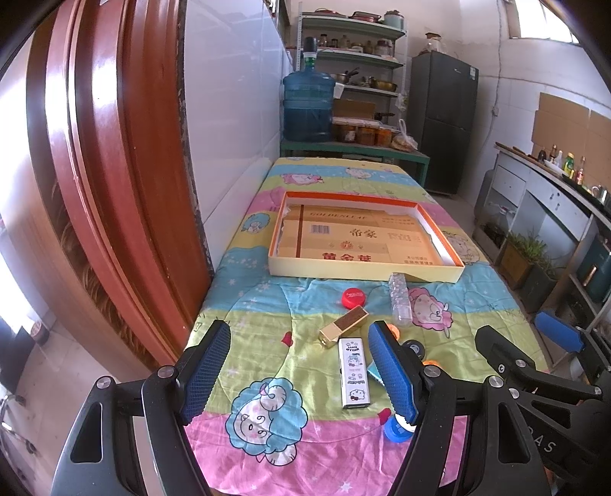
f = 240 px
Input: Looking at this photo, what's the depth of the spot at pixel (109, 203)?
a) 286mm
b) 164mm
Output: b
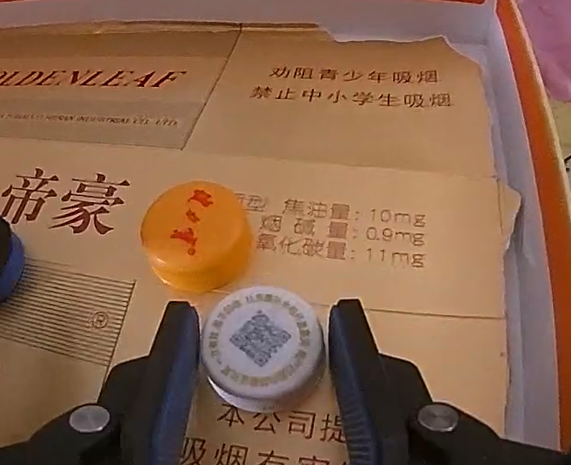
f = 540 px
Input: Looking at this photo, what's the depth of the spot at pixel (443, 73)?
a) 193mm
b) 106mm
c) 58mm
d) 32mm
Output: a
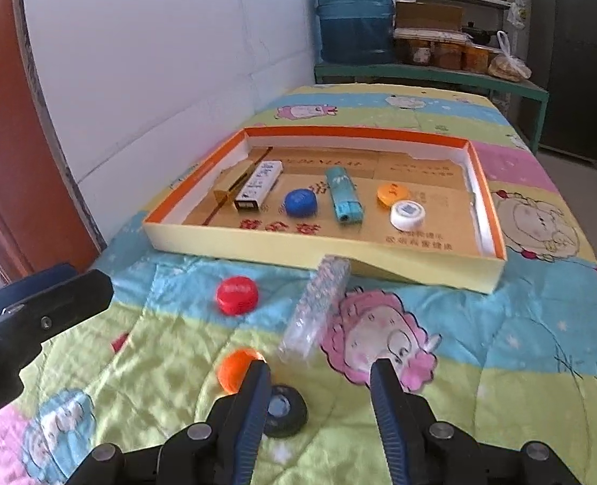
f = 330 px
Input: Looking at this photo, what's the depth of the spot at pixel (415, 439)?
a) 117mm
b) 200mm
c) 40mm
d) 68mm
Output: d
